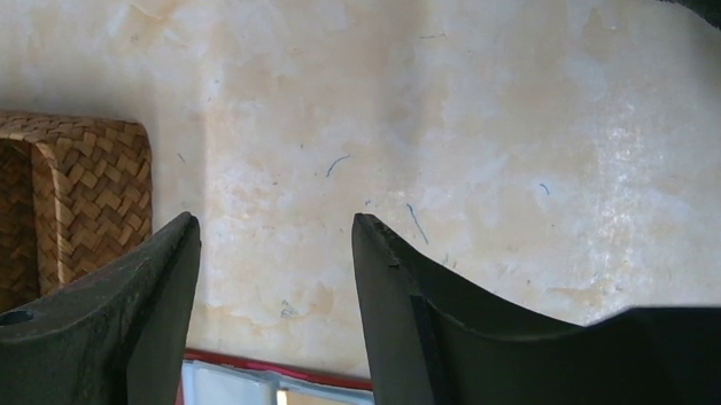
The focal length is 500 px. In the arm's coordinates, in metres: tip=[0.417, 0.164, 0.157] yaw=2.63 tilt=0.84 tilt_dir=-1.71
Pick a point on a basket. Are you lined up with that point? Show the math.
Basket: pixel (35, 211)
Going straight down, the gripper lands at: (375, 166)
Offset right in the image ≈ -0.262 m
Offset up in the image ≈ -0.050 m
Image right, in the arm's axes = (cos(yaw), sin(yaw)) = (cos(2.63), sin(2.63)) = (-0.872, 0.490)
Image up, in the arm's axes = (-sin(yaw), cos(yaw)) = (-0.490, -0.872)
Move = offset right · image right + offset up · image up = -0.262 · (-0.872, 0.490) + (-0.050) · (-0.490, -0.872) = (0.253, -0.085) m
Target = tip + move = (0.417, 0.164) + (0.253, -0.085) = (0.670, 0.079) m
Length of the move = √(0.253² + (-0.085)²) = 0.267 m
Lined up (within 0.02 m)? 0.267 ≥ 0.02, so no
